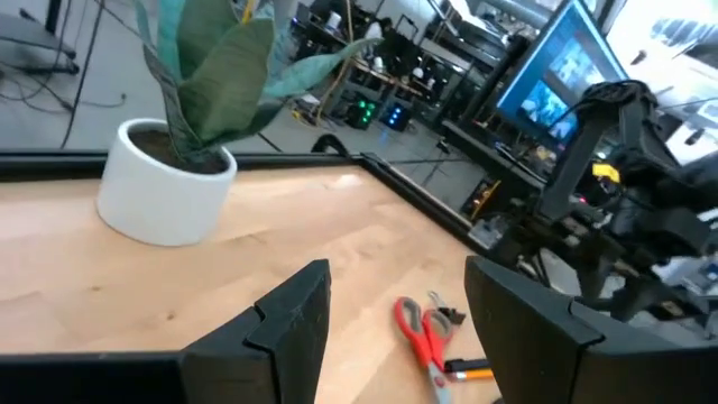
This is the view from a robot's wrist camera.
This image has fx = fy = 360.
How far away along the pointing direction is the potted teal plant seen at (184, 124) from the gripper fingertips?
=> 7.2 inches
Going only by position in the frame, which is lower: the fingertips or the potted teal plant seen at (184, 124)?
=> the fingertips
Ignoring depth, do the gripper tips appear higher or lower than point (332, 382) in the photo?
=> higher
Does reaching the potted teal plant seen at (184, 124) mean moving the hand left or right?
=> left
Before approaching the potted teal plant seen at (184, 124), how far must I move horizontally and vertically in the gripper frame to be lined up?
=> left 5.7 inches, then up 0.8 inches
